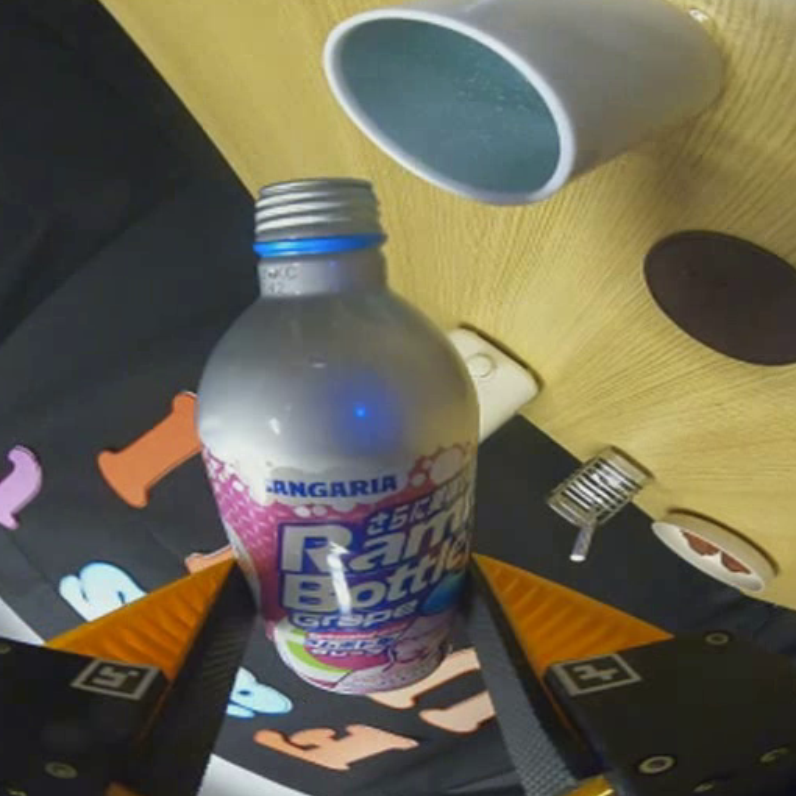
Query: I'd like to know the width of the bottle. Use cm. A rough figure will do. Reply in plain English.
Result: About 6 centimetres.
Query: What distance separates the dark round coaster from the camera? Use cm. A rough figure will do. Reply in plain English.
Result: It's about 14 centimetres away.
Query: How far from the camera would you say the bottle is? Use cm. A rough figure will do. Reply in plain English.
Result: Close to 9 centimetres.
